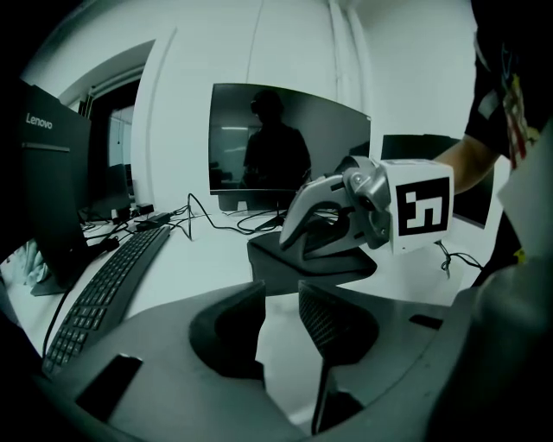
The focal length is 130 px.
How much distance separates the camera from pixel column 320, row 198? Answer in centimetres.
14.1 centimeters
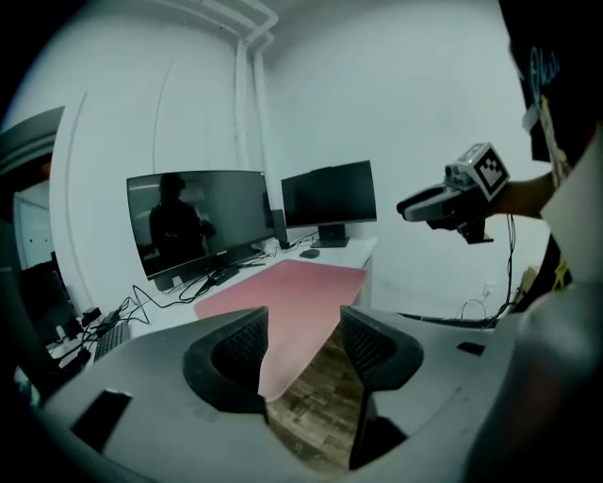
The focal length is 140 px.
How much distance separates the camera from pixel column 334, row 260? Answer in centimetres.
59.2 centimeters
